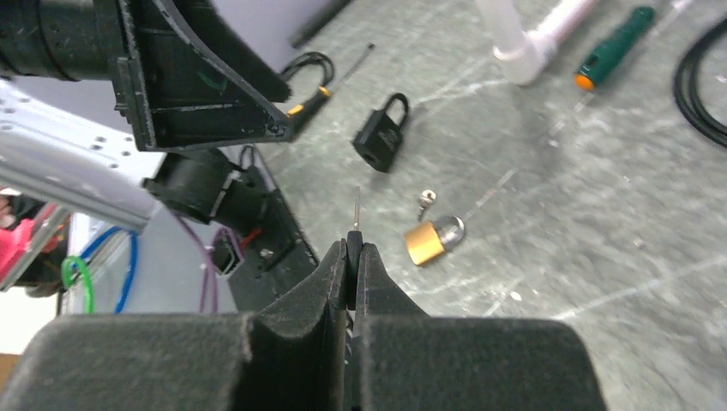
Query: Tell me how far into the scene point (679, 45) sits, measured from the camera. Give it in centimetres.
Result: 30.8
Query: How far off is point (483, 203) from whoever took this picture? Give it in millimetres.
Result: 349
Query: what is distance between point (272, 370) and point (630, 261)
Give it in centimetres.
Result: 29.8
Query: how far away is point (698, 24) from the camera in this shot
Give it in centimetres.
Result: 30.6
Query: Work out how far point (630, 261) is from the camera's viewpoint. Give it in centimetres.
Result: 26.4
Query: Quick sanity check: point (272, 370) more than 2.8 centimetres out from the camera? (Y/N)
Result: Y
